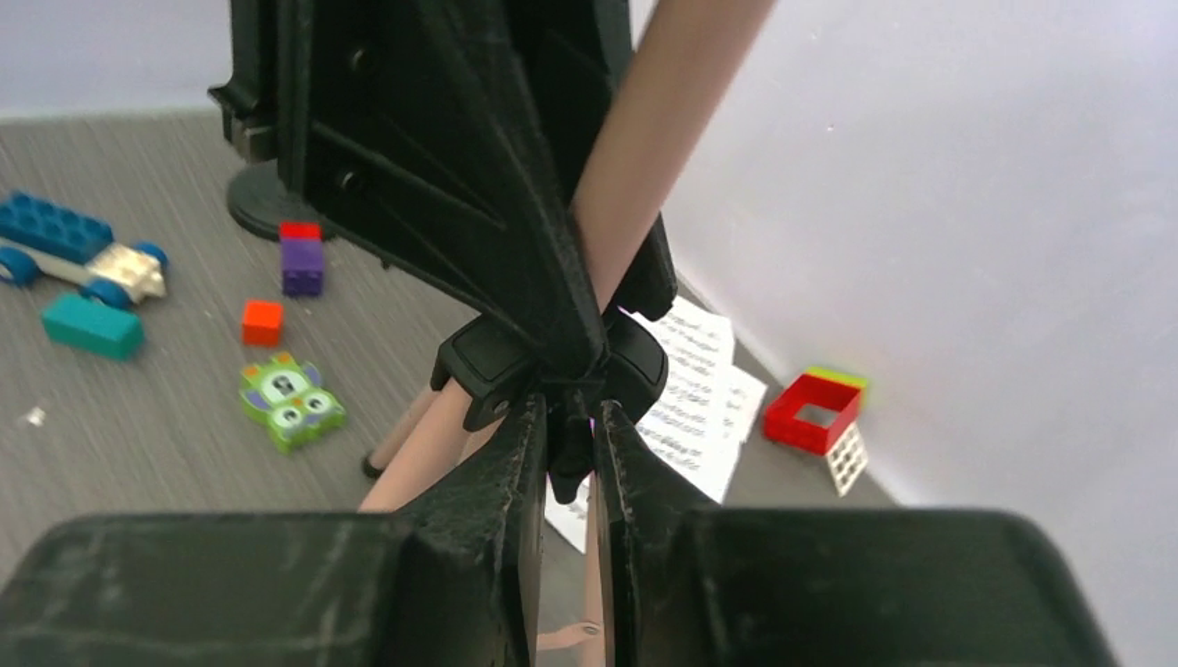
Prompt: Is the red frame block @ (816, 392) too wide to fit between the fingers when they open to 50 millimeters? True or false?
Response: true

Prompt: Can you tell me if the red frame block @ (816, 392) is right or left of the black stand pole @ (259, 200) in this shot?
Response: right

Prompt: Which way in the image, up or down, should the robot move the red frame block @ (816, 392) to put it at the black stand pole @ (259, 200)?
Response: up

